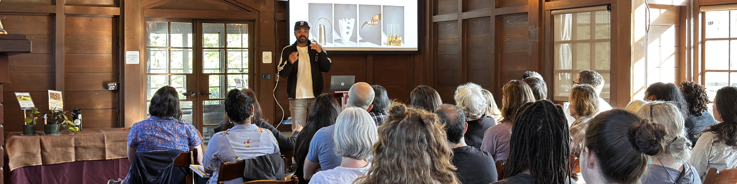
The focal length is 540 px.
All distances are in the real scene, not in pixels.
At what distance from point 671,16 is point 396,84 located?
3.34 metres

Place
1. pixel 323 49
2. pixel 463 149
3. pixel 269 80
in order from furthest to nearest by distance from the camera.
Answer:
pixel 269 80
pixel 323 49
pixel 463 149

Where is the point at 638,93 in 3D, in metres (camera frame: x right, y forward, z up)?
(2.66, 5.34, -0.02)

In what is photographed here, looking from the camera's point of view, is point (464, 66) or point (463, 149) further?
point (464, 66)

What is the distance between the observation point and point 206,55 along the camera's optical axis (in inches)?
255

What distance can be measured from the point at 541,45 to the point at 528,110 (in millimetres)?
4744

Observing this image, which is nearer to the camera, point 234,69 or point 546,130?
point 546,130

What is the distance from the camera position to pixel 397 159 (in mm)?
1583

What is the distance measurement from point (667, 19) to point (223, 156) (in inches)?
188

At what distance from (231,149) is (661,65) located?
4623 mm

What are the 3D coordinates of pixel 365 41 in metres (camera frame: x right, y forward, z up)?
(-0.04, 7.01, 0.65)

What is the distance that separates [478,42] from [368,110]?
3460 millimetres

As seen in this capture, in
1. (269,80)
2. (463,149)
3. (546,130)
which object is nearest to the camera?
(546,130)

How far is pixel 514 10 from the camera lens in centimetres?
624

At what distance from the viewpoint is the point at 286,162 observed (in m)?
3.05

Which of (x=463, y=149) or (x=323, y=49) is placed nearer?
(x=463, y=149)

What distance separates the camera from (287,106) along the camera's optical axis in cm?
691

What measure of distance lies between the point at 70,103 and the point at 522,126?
574 centimetres

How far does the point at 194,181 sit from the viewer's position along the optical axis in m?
3.43

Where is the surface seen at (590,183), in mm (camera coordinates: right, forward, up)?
(560, 1373, -230)

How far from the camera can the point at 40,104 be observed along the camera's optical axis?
579 cm

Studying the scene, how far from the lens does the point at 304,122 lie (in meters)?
5.46

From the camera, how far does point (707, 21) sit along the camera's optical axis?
5501 mm
